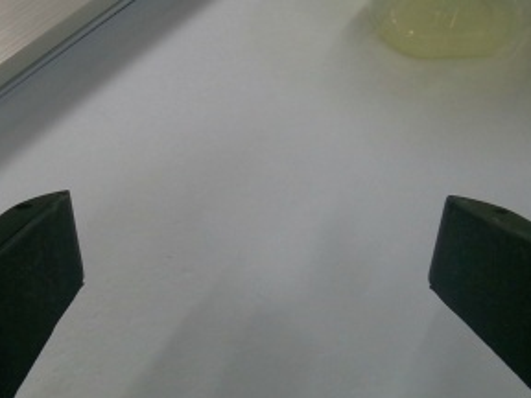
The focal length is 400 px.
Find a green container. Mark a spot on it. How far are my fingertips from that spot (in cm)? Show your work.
Where the fingertips would meet: pixel (264, 228), depth ~ 11.2 cm
Green container: pixel (443, 28), depth ~ 20.4 cm
Ahead = object depth - fingertip depth = 20.4 - 11.2 = 9.2 cm
Right of the fingertips ~ 10.0 cm
Down from the fingertips ~ -10.1 cm
Distance = sqrt(ahead**2 + right**2 + down**2) = sqrt(9.2**2 + 10.0**2 + (-10.1)**2) = 16.9 cm
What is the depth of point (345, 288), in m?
0.142
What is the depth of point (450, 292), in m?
0.089
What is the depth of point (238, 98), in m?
0.193
